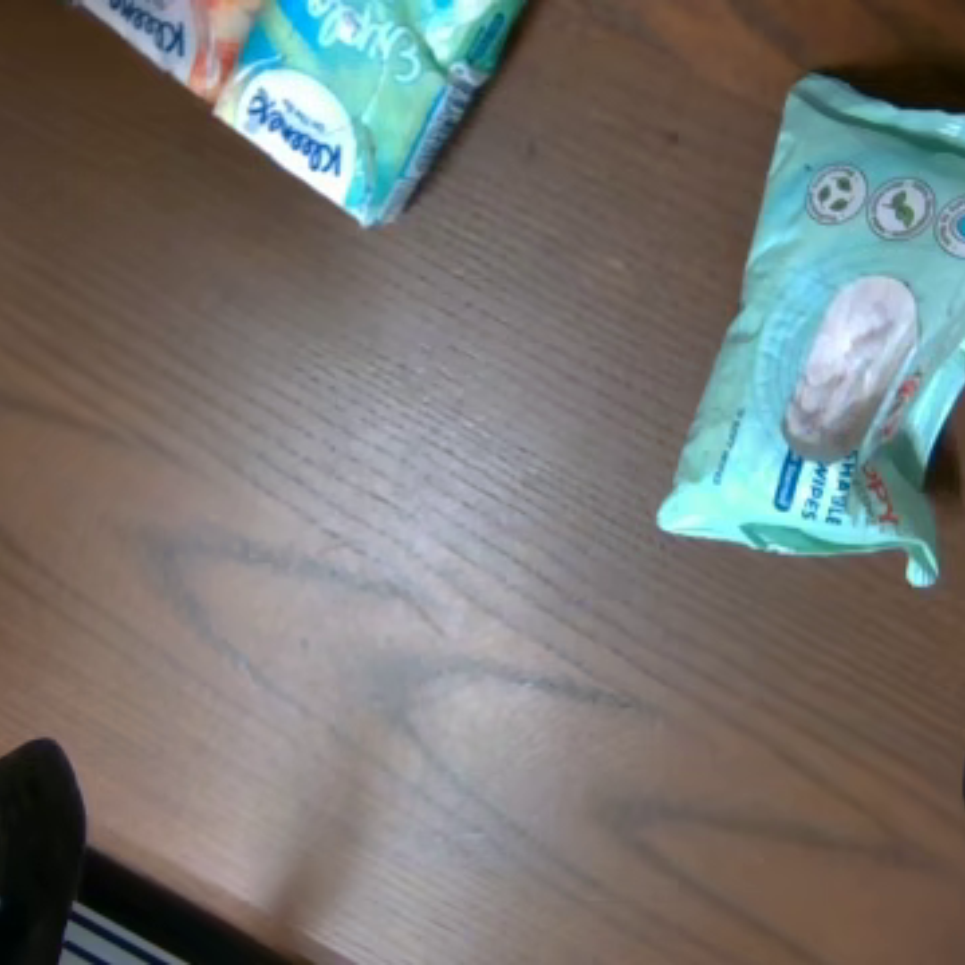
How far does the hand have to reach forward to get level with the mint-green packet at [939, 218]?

5.1in.

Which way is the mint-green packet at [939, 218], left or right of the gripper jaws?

Right.

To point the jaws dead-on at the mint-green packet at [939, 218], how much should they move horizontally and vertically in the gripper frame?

Right: 3.9in, up: 1.7in.

